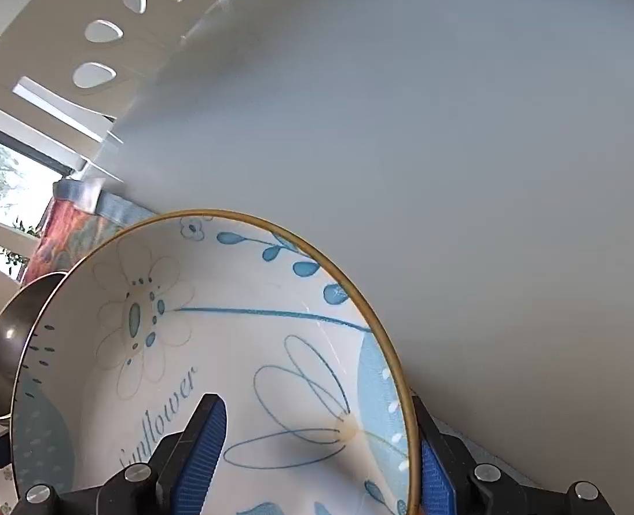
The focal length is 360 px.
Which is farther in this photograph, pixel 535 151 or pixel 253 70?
pixel 253 70

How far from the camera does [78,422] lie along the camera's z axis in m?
0.138

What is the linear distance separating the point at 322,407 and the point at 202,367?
5.5cm

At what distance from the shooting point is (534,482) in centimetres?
13.7

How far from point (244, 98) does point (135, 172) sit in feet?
0.393

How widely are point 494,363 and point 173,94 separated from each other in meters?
0.361

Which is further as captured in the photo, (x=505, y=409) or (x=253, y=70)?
(x=253, y=70)

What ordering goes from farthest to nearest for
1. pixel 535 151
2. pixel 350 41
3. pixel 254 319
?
pixel 350 41 > pixel 535 151 > pixel 254 319

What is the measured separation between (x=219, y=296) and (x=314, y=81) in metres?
0.204

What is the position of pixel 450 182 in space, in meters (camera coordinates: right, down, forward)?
(0.081, -0.048, 0.206)

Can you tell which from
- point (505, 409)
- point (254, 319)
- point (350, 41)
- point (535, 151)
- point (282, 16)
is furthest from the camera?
point (282, 16)

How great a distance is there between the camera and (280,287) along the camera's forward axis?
12.7 centimetres

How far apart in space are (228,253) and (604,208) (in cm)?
22.1

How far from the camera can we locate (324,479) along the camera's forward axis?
0.106 meters

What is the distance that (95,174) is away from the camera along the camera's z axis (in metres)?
0.322

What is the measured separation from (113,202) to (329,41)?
0.784ft

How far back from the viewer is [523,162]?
19.6 centimetres

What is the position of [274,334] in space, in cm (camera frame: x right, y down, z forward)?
(-1.6, 2.8, 12.9)

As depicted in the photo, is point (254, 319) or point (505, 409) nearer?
point (254, 319)

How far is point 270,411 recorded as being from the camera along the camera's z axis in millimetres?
124

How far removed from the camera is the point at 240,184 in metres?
0.252

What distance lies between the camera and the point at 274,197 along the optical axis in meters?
0.239

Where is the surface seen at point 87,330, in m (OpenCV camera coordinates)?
(-0.115, 0.032, 0.150)
